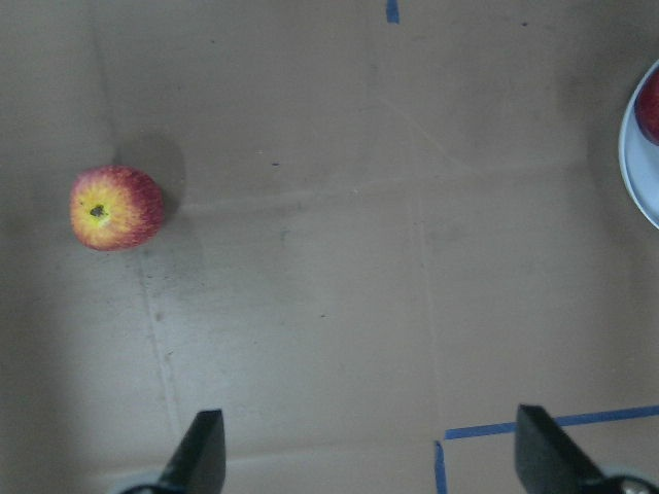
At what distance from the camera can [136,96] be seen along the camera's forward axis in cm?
40.1

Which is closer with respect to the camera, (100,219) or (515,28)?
(100,219)

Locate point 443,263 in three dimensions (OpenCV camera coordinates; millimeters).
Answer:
(99, 13, 420)

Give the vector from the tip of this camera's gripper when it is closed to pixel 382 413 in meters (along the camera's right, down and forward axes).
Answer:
(0.035, 0.094, 0.280)

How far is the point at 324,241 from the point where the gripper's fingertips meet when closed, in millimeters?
266

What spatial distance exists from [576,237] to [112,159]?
0.41 meters

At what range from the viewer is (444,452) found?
44.6 cm

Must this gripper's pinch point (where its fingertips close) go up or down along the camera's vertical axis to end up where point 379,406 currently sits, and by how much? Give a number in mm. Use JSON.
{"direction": "down", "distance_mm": 87}

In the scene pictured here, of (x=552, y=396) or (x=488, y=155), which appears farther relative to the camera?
(x=552, y=396)

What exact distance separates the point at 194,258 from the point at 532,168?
30.3 centimetres

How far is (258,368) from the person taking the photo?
43.4 centimetres

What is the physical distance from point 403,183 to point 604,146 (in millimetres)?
173

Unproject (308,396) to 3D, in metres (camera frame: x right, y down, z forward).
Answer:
(-0.021, 0.136, 0.438)

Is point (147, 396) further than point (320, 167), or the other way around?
point (147, 396)

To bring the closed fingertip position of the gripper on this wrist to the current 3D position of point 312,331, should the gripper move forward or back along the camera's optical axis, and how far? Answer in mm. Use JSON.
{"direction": "forward", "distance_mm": 269}

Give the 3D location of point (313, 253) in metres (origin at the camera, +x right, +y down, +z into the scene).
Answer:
(-0.015, 0.004, 0.419)

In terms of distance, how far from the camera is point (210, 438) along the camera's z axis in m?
0.13

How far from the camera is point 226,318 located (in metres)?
0.43

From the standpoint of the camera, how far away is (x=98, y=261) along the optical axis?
1.382 feet

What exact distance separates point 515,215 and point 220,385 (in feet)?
0.99

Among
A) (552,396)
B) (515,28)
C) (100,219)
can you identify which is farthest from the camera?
(552,396)

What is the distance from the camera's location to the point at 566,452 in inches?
4.59

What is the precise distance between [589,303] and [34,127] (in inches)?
19.91

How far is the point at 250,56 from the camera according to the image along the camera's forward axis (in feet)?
1.30

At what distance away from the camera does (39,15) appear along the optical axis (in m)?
0.39

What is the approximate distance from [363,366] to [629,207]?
27.0 centimetres

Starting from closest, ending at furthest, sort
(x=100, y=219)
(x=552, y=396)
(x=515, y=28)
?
(x=100, y=219), (x=515, y=28), (x=552, y=396)
